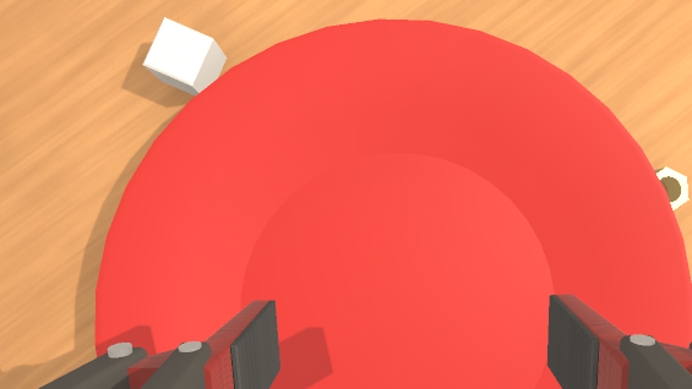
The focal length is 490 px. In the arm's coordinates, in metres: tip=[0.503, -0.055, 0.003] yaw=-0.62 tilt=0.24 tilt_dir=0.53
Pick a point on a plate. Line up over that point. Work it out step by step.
Plate: at (399, 278)
Spot straight below the gripper: (392, 301)
Gap right in the image ≈ 0.005 m
Gap up in the image ≈ 0.011 m
Image right, in the arm's axes = (cos(yaw), sin(yaw)) = (cos(-0.62), sin(-0.62)) = (0.814, -0.581)
Image up, in the arm's axes = (-sin(yaw), cos(yaw)) = (0.581, 0.814)
Move = gap right × image right + gap up × image up = 0.005 × (0.814, -0.581) + 0.011 × (0.581, 0.814) = (0.010, 0.006) m
Target = tip + move = (0.503, -0.055) + (0.010, 0.006) = (0.513, -0.049) m
Distance to move = √(0.010² + 0.006²) = 0.012 m
Lined up already (within 0.02 m)? 0.012 < 0.02, so yes
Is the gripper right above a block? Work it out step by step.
Block: at (184, 58)
Spot straight below the gripper: (392, 301)
Gap right in the image ≈ -0.088 m
Gap up in the image ≈ 0.110 m
Image right, in the arm's axes = (cos(yaw), sin(yaw)) = (cos(-0.62), sin(-0.62)) = (0.814, -0.581)
Image up, in the arm's axes = (-sin(yaw), cos(yaw)) = (0.581, 0.814)
Move = gap right × image right + gap up × image up = -0.088 × (0.814, -0.581) + 0.110 × (0.581, 0.814) = (-0.008, 0.141) m
Target = tip + move = (0.503, -0.055) + (-0.008, 0.141) = (0.495, 0.086) m
Distance to move = √((-0.008)² + 0.141²) = 0.141 m
Lined up (within 0.02 m)? 0.141 ≥ 0.02, so no
